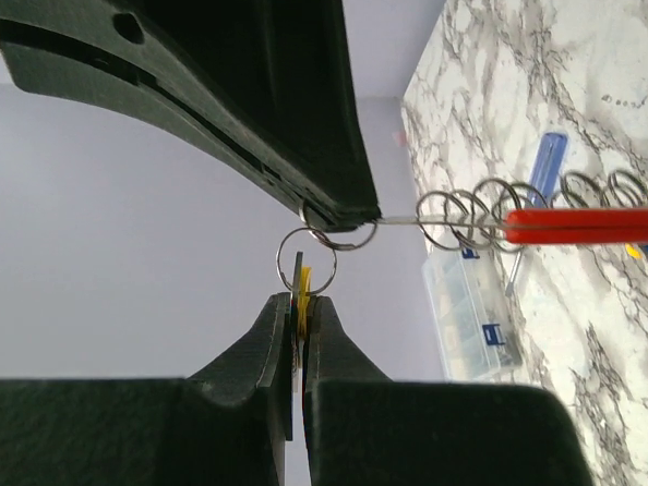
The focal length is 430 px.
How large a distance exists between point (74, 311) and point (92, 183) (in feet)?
0.754

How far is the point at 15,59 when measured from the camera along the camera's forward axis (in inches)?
5.19

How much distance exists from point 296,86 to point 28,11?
7.5 cm

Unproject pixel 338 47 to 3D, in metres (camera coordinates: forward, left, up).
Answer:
(0.134, -0.005, 0.061)

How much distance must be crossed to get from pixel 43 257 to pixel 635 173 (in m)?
0.798

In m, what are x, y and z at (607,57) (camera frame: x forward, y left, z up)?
(0.387, -0.257, 0.168)

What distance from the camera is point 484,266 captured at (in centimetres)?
56.8

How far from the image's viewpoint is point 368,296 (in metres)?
0.748

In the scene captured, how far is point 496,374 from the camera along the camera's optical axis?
526 mm

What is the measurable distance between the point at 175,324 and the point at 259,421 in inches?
26.32

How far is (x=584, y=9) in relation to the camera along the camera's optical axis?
413 millimetres

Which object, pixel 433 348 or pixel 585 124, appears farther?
pixel 433 348

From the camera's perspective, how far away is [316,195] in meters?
0.122

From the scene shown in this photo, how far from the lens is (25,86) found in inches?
5.56

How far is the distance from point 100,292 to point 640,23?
74.8 centimetres

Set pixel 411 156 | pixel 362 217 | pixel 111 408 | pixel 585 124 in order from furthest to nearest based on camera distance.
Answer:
pixel 411 156, pixel 585 124, pixel 362 217, pixel 111 408

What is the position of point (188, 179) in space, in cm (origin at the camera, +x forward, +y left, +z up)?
(77.9, 24.7, 11.6)

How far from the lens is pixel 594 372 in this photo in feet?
1.321

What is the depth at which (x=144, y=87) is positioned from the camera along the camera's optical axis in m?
0.132

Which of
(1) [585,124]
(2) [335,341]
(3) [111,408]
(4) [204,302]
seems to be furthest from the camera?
(4) [204,302]

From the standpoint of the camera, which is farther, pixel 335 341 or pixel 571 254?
pixel 571 254

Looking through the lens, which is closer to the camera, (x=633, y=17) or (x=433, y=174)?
(x=633, y=17)

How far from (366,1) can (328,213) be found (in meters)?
0.720
